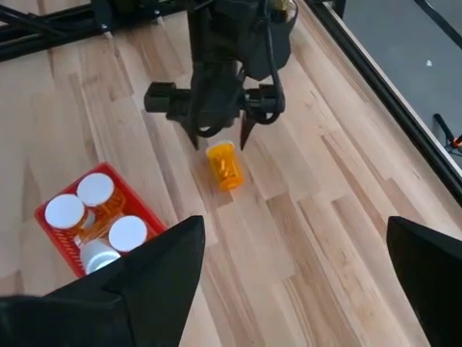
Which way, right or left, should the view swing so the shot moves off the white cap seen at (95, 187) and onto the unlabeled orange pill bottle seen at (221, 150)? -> Right
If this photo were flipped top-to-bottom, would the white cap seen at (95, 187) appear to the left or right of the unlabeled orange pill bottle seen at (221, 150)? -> Left
